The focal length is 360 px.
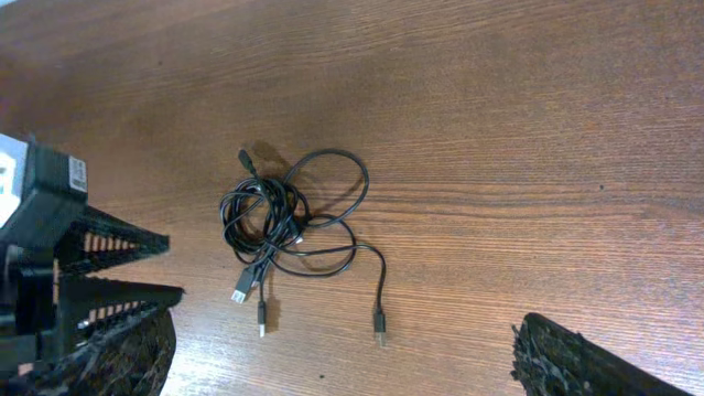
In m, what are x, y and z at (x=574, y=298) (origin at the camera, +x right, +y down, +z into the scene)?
(0.170, 0.077, 0.273)

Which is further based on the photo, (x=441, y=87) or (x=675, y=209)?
(x=441, y=87)

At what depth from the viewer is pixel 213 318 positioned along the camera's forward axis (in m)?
0.397

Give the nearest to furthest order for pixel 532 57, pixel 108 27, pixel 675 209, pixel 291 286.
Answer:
1. pixel 675 209
2. pixel 532 57
3. pixel 291 286
4. pixel 108 27

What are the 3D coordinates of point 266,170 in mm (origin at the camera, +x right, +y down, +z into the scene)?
(-95, -31, 397)

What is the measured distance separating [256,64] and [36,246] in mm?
300

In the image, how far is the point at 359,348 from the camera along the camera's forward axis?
330 mm

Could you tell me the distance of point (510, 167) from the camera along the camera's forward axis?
302 millimetres

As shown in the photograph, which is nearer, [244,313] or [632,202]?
[632,202]

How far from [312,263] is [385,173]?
0.115m

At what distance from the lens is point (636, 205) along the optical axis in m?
0.266

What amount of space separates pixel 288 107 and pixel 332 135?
2.62 inches

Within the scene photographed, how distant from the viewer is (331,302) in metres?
0.347

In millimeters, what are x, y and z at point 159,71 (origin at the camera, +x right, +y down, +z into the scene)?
(-265, -174, 486)

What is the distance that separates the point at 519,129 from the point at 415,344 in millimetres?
205

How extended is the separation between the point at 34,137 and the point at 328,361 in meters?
0.613

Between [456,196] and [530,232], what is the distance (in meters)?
0.065

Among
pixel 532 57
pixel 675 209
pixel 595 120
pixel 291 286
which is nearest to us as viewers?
pixel 675 209

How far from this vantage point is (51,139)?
1.848 ft

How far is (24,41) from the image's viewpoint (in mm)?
635

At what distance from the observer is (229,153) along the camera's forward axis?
0.419 metres

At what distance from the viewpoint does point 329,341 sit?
342mm

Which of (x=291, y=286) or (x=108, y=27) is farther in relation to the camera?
(x=108, y=27)
